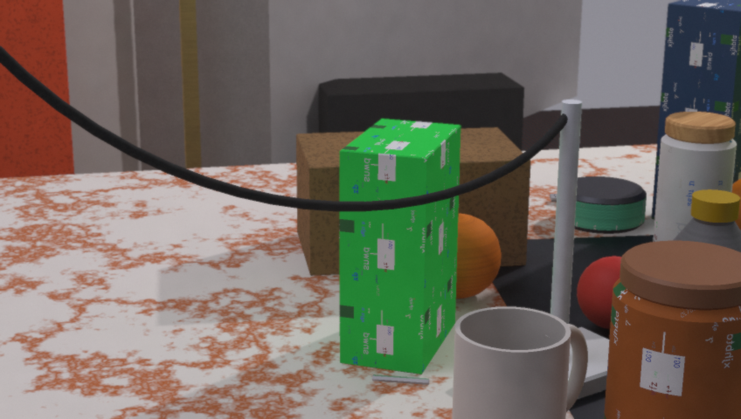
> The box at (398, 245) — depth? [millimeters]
888
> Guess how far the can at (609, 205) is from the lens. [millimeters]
1201
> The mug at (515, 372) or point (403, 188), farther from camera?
point (403, 188)
